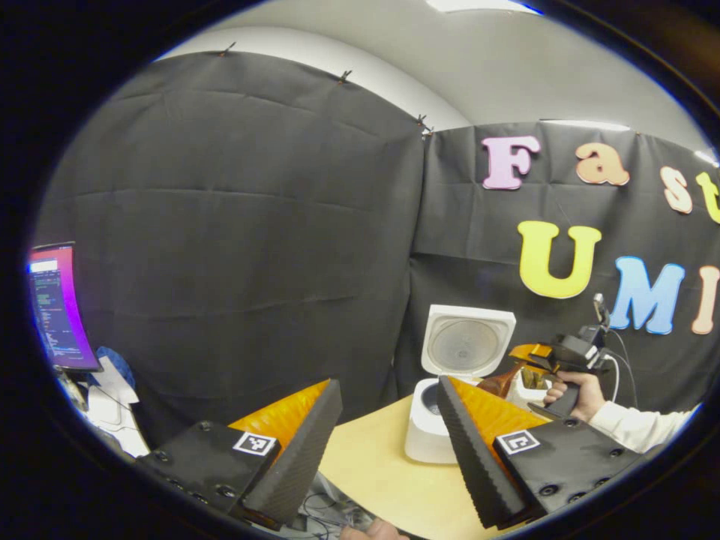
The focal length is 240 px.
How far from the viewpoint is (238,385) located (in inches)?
26.55

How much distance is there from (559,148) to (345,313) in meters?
1.333

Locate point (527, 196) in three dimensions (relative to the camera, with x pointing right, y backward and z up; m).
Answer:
(0.734, -0.829, 0.386)

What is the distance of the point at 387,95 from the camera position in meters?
1.604

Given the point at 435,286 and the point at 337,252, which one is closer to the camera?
the point at 337,252

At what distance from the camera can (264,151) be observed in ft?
2.279

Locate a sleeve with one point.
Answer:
[638,424]

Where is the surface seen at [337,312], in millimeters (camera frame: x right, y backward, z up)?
(-94, -946, -192)

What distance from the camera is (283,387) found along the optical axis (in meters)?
0.789

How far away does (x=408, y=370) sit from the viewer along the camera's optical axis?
1168 mm

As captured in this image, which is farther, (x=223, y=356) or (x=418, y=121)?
(x=418, y=121)

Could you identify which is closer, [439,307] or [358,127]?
[439,307]

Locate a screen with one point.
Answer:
(57, 307)

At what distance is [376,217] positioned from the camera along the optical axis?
1.051 meters

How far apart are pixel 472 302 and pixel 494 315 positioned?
1.468 feet

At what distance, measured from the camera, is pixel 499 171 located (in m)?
0.938

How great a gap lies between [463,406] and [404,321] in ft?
3.891

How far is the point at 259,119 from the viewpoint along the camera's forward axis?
650 mm

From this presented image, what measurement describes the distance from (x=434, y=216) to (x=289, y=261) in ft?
2.557
